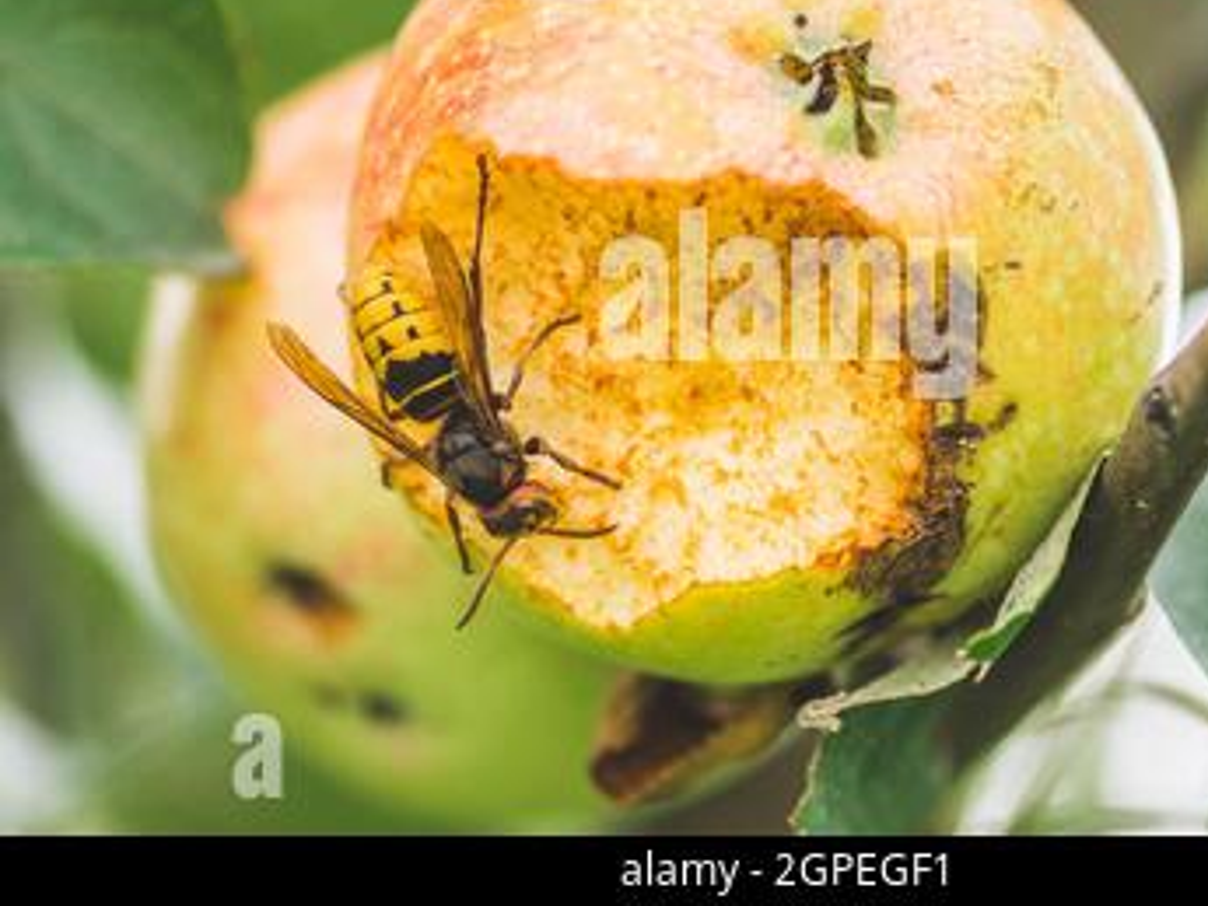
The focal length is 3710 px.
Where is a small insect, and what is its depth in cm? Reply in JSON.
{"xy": [446, 397], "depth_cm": 29.6}
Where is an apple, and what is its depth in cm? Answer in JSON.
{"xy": [775, 257], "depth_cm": 29.2}
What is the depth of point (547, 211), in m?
0.293
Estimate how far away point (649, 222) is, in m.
0.290
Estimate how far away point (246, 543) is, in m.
0.363
